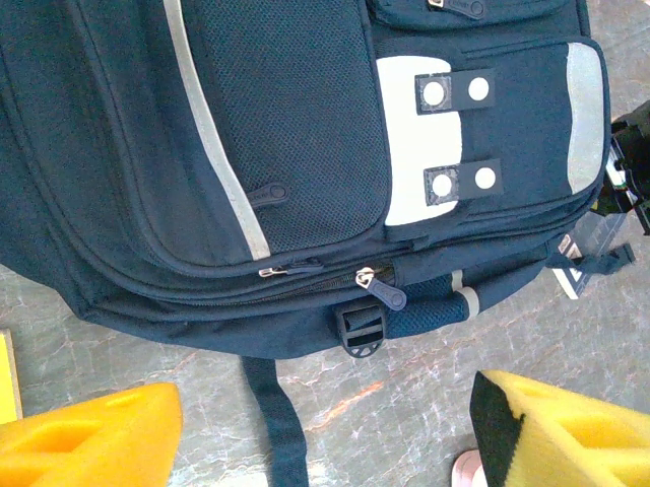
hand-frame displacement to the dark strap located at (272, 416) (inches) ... 1.3 to the left, 5.6 down and 4.5 forward
